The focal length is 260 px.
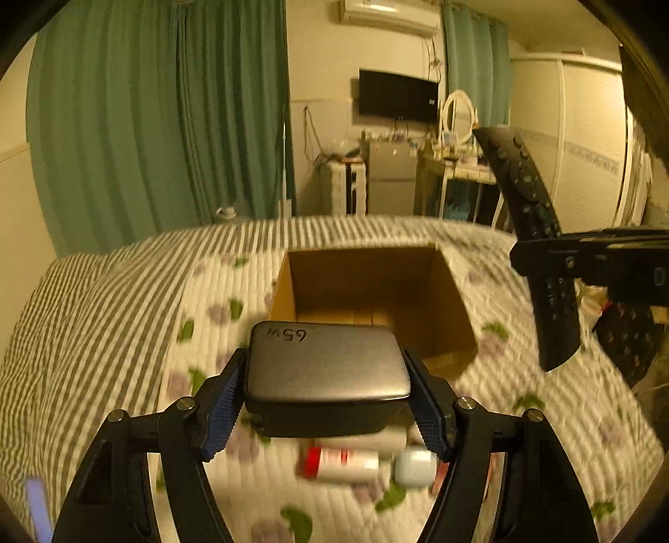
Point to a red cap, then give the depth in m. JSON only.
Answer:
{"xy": [312, 462], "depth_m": 0.219}

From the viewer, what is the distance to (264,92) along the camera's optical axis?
1.632 meters

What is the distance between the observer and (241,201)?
2.107 m

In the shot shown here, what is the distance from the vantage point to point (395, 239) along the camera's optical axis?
56.2cm

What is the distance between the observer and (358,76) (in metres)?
1.590

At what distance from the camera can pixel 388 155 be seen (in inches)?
66.22

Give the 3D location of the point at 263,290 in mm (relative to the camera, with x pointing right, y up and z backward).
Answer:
(-107, -9, -445)

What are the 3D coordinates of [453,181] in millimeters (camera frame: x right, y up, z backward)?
(1175, 959, -2000)

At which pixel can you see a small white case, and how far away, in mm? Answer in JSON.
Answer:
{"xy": [416, 465], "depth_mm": 219}

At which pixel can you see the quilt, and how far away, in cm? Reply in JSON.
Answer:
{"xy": [126, 334], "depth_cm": 27.9}

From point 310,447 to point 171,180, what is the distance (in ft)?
6.476

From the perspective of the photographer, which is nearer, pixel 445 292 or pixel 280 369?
pixel 280 369

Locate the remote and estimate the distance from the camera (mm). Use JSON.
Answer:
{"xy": [535, 233], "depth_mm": 100}

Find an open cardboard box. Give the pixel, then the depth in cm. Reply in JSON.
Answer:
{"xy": [451, 293], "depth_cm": 29.7}

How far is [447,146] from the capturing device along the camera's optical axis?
1803mm

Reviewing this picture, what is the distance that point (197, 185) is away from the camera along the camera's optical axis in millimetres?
1929

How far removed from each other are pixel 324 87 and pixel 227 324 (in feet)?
6.898

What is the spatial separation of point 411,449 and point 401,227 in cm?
51.1

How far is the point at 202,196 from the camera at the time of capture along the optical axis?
6.610 feet

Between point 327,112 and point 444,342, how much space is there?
6.871 ft

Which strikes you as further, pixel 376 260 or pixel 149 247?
pixel 149 247

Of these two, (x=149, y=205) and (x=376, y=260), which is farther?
(x=149, y=205)
